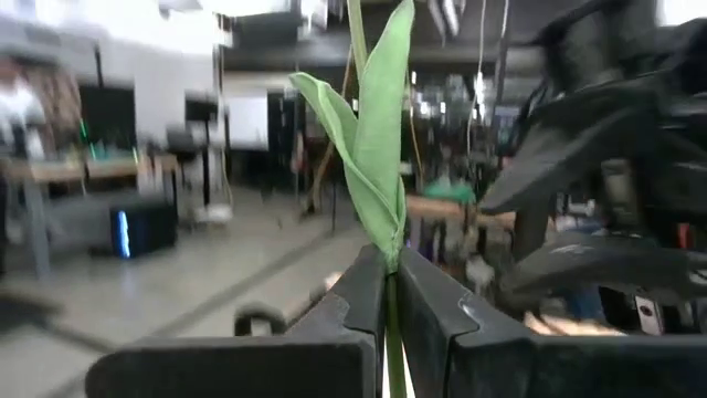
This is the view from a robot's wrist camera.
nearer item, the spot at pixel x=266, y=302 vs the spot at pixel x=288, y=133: The spot at pixel x=266, y=302.
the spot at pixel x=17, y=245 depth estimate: 8.9 feet.
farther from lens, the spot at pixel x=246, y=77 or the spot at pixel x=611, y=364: The spot at pixel x=246, y=77.
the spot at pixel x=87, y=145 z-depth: 10.3 feet.
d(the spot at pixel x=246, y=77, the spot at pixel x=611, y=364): 18.8 feet.
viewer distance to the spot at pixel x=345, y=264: 10.7 feet.
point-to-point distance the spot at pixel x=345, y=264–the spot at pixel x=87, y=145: 8.3 feet.
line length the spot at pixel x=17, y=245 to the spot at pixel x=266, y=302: 6.6 feet.
